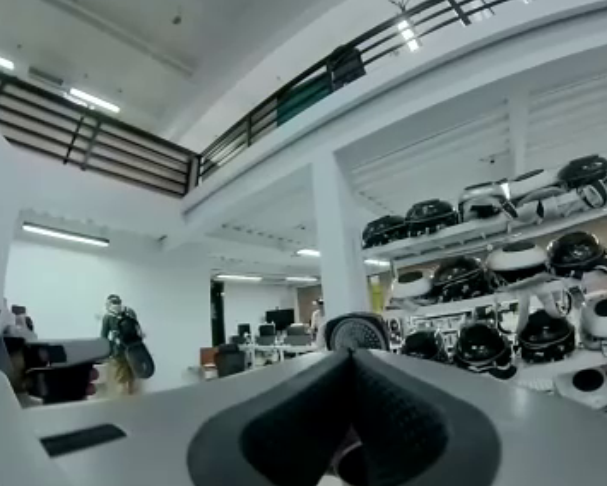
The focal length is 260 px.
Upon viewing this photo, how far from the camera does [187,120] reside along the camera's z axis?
16.026 feet

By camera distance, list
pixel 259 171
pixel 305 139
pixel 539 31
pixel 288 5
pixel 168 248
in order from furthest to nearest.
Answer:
pixel 168 248
pixel 288 5
pixel 259 171
pixel 305 139
pixel 539 31

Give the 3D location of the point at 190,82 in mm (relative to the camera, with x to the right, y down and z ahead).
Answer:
(-2173, -2861, 4201)

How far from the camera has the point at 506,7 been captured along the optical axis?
1226 millimetres

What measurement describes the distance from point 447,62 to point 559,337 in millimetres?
1851

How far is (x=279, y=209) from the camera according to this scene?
3659mm

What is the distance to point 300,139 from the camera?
85.58 inches

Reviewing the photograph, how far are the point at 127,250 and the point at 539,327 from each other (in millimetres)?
5133

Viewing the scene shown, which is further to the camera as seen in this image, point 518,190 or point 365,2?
point 365,2

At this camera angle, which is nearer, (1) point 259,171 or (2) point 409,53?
(2) point 409,53

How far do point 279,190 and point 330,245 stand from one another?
1.063m

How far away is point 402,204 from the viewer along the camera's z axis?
3585mm

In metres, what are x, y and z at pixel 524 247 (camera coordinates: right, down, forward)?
(1.151, 0.041, 1.064)

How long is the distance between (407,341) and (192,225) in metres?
2.950

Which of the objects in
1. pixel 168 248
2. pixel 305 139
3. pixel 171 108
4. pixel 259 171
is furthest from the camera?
pixel 171 108

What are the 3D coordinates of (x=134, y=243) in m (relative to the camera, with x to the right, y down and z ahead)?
(-2.855, 0.045, 4.124)

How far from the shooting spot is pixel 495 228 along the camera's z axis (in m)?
1.502

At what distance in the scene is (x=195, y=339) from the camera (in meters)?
4.536

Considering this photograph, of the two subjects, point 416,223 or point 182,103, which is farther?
point 182,103

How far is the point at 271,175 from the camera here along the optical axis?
93.36 inches

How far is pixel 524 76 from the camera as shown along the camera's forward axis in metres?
1.049

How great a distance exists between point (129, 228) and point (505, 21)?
4719 millimetres

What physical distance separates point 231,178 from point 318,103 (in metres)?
1.299
